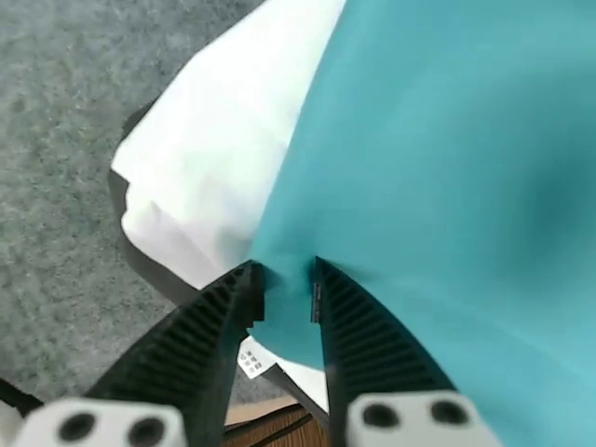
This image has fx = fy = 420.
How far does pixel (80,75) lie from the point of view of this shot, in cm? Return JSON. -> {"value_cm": 14.5}
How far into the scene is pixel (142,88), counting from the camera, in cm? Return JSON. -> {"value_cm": 14.8}
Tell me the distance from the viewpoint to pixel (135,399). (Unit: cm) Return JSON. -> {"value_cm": 8.1}
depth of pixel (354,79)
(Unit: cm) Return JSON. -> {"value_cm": 12.6}
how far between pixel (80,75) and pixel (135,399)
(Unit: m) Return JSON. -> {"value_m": 0.113}
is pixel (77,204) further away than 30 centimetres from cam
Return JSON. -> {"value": false}
